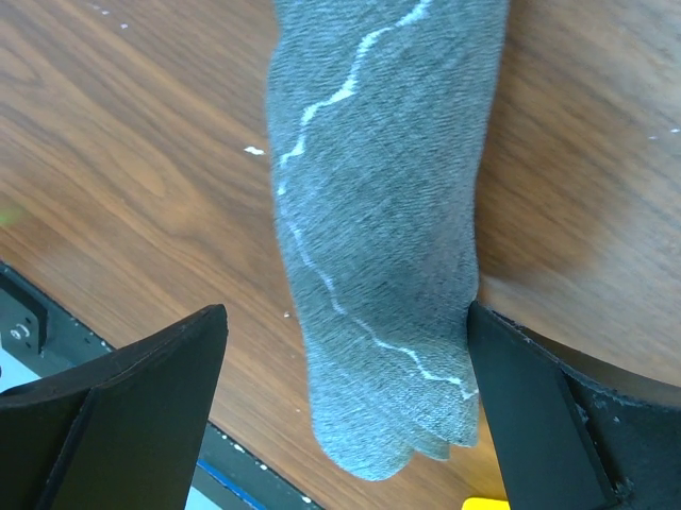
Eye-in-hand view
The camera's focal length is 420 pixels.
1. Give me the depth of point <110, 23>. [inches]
About 6.8in.
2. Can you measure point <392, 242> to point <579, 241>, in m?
About 0.070m.
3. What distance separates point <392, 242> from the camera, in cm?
About 12.5cm.
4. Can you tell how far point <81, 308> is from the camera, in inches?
About 12.2in.
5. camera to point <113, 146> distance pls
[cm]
About 21.0cm.
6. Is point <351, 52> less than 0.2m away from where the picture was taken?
Yes.
